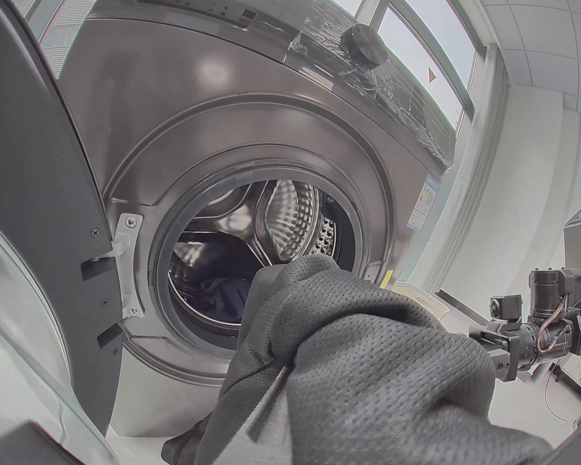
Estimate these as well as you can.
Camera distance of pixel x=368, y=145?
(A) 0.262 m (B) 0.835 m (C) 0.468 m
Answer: A
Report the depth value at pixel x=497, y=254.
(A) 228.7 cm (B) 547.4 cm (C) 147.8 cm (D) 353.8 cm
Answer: C
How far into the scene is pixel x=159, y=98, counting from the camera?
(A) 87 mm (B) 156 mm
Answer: B
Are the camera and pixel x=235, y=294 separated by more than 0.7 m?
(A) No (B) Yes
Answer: A
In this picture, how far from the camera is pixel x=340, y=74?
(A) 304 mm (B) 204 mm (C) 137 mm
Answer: B
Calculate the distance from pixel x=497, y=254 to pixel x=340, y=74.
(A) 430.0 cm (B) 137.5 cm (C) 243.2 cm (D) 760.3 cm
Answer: C
